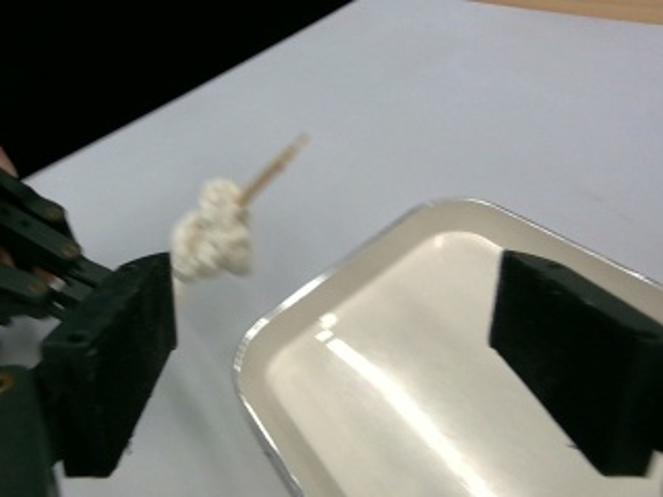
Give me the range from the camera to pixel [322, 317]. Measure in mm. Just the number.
221
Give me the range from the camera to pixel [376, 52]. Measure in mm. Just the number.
420
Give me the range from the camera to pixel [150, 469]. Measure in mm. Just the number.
189
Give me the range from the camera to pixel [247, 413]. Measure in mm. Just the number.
180
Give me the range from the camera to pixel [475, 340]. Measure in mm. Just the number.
196
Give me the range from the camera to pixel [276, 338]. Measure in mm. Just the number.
210
